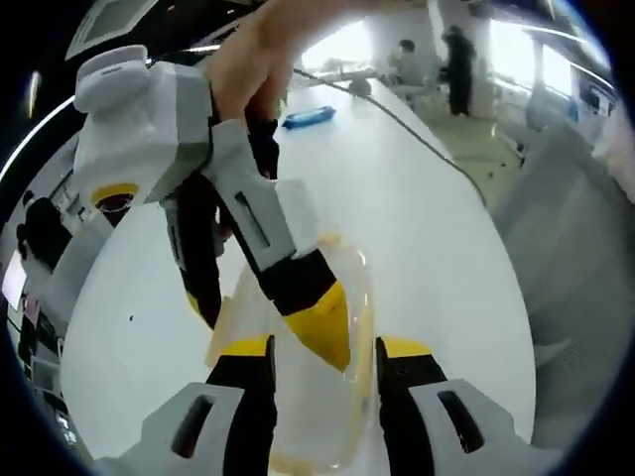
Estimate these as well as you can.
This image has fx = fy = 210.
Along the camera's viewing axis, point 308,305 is 9.1 cm out.
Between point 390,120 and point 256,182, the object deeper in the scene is point 390,120.
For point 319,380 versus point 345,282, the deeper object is point 345,282.
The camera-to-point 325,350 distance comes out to 9.4 cm.
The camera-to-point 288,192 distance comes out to 8.6 cm.
